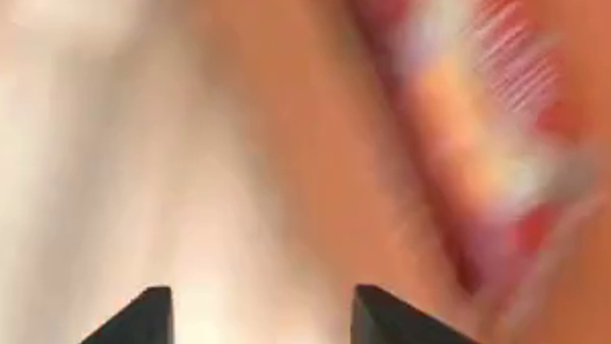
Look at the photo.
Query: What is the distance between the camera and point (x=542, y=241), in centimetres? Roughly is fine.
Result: 29
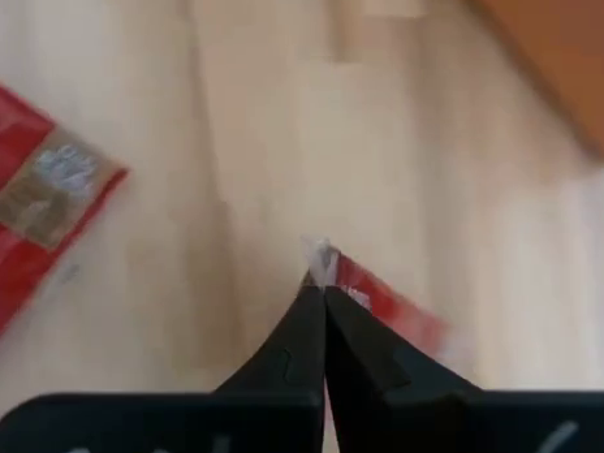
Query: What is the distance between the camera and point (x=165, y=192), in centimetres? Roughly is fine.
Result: 18
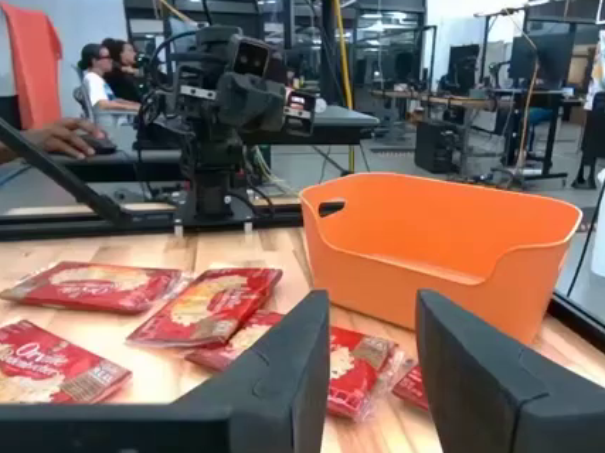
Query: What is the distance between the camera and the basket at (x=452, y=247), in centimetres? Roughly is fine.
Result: 56
